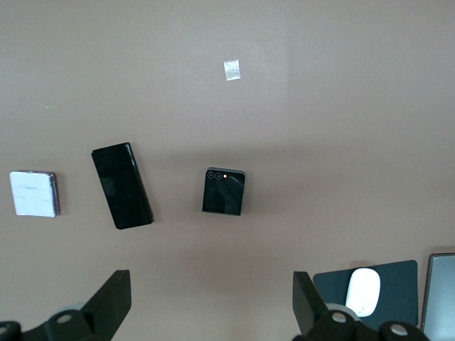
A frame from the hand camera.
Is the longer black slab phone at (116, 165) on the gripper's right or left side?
left
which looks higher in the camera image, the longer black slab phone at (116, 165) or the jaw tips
the longer black slab phone at (116, 165)
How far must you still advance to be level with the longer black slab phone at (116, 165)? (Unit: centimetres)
34.0cm
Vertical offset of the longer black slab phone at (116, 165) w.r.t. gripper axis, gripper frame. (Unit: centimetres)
up by 4.8cm
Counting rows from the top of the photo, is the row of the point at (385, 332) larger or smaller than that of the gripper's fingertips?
larger
